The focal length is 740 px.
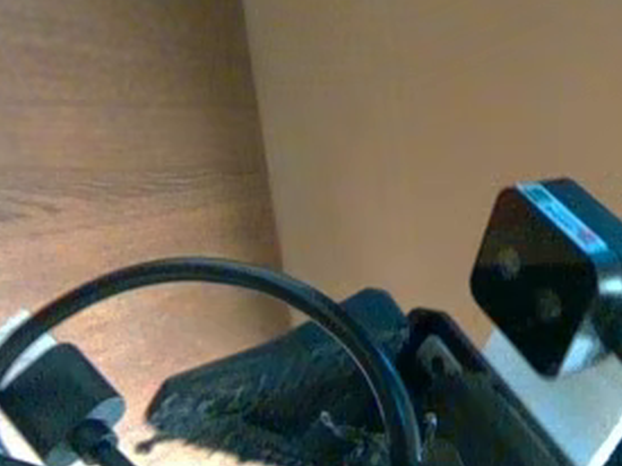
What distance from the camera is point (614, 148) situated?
760 millimetres

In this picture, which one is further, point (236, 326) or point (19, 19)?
point (236, 326)

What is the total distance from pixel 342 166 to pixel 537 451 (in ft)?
2.404

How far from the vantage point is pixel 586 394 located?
208 mm

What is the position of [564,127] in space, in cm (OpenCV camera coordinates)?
(28.1, -11.7, 78.4)

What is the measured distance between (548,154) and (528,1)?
0.173 metres

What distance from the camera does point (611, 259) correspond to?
176 millimetres

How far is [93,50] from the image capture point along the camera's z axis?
683 millimetres

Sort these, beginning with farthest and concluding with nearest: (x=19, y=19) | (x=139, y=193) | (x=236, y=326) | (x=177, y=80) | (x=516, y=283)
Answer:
(x=236, y=326)
(x=177, y=80)
(x=139, y=193)
(x=19, y=19)
(x=516, y=283)

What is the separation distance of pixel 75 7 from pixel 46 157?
14.4 cm

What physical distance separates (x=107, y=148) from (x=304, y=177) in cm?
30.7

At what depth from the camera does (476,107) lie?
828 mm

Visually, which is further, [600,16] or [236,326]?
[236,326]

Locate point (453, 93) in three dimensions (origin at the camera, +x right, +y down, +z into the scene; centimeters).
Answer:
(16.7, -16.2, 83.9)

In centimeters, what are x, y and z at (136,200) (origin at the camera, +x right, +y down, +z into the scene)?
(-15.9, -3.1, 71.5)

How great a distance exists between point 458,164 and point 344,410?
0.650 meters

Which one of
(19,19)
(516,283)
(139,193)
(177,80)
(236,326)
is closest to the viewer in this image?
(516,283)

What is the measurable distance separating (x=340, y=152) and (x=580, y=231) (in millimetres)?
737

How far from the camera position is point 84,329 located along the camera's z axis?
64.0 centimetres

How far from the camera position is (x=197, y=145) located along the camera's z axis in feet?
2.684

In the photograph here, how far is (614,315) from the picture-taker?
0.178 m

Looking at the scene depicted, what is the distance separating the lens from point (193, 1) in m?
0.837

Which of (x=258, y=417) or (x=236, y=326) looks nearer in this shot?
(x=258, y=417)
